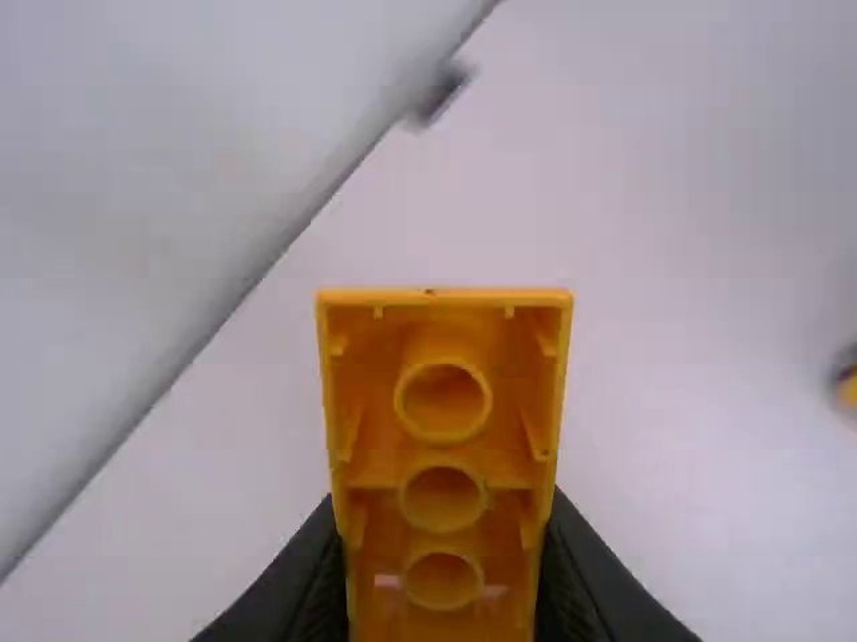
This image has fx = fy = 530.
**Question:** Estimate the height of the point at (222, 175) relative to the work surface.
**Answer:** 7.6 centimetres.

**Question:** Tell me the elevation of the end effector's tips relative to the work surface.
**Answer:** 25.1 centimetres.

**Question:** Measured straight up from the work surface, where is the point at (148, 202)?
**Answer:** 10.6 centimetres.

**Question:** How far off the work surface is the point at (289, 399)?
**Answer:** 0.0 centimetres.

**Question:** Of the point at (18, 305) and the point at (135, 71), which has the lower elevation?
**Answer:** The point at (18, 305).

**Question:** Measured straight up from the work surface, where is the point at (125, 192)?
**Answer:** 12.3 centimetres.

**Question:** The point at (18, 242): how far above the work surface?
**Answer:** 15.2 centimetres.

